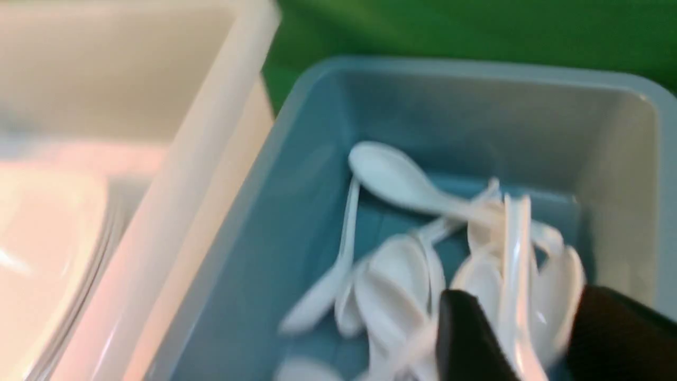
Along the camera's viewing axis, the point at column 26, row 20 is thirty-eight centimetres out.
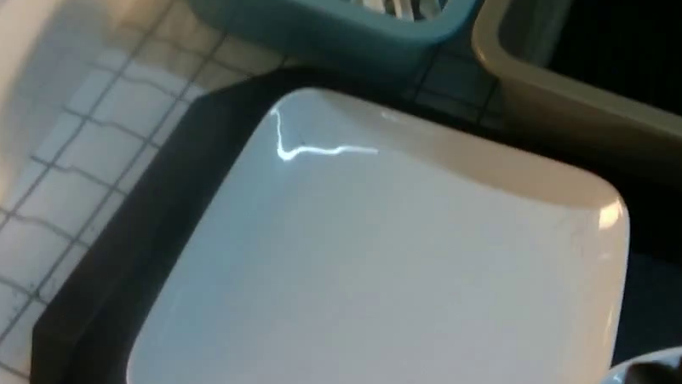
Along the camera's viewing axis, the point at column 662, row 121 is forty-one centimetres out.
